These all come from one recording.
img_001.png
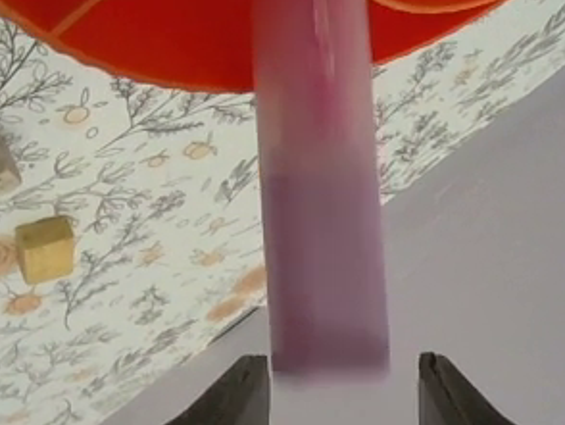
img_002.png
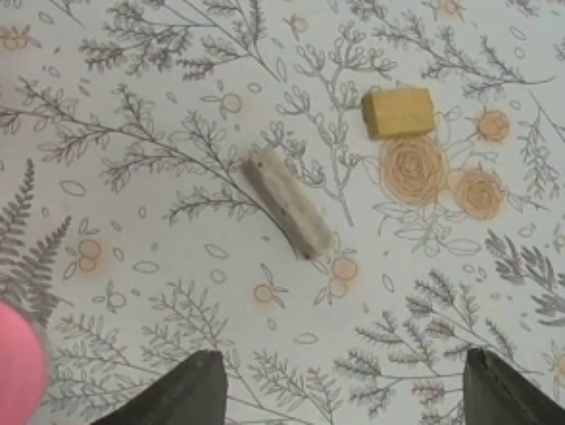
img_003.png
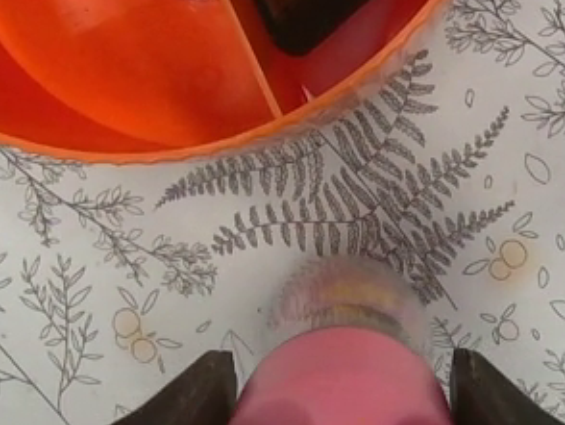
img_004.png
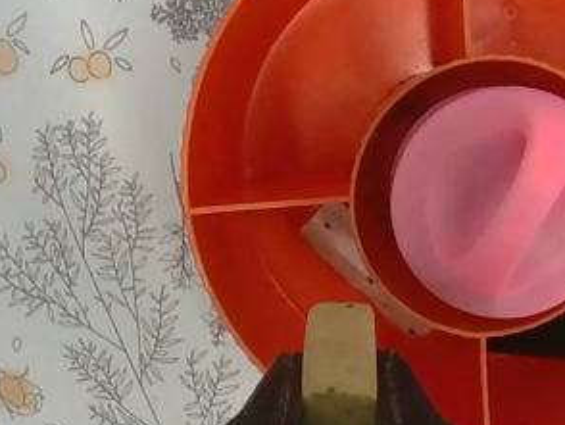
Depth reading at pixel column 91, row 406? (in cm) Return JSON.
{"value_cm": 31.2}
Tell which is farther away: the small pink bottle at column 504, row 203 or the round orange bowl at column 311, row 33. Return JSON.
{"value": "round orange bowl"}
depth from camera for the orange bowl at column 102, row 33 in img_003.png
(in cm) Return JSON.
{"value_cm": 21.7}
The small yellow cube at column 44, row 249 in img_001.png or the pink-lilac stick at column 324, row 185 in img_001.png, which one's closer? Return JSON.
{"value": "pink-lilac stick"}
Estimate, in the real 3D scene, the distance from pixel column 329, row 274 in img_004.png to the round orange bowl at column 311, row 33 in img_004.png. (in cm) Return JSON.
{"value_cm": 8.1}
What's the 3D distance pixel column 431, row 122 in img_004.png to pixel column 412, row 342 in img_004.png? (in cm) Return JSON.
{"value_cm": 12.6}
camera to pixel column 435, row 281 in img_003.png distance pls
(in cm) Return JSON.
{"value_cm": 23.2}
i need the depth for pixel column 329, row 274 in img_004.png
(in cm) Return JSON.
{"value_cm": 26.4}
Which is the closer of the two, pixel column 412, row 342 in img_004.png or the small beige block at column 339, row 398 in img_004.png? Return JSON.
{"value": "small beige block at column 339, row 398 in img_004.png"}
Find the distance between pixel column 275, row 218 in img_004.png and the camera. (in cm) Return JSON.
{"value_cm": 25.5}
